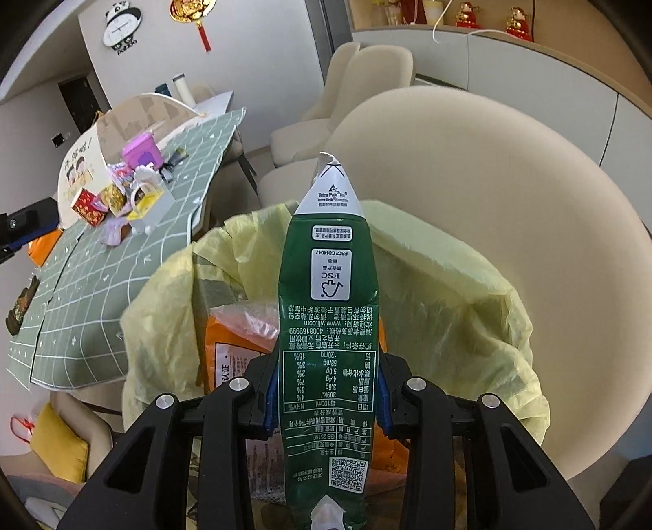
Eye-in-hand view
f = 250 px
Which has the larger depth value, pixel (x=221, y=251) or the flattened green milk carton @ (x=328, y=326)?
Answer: pixel (x=221, y=251)
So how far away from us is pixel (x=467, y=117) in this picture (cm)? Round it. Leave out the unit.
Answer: 13
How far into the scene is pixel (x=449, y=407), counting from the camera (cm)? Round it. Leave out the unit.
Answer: 6
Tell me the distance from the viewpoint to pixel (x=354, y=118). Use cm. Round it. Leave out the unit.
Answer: 20
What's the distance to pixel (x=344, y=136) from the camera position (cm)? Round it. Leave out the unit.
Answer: 21
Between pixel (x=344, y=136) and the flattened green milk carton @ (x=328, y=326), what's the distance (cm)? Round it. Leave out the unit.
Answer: 20
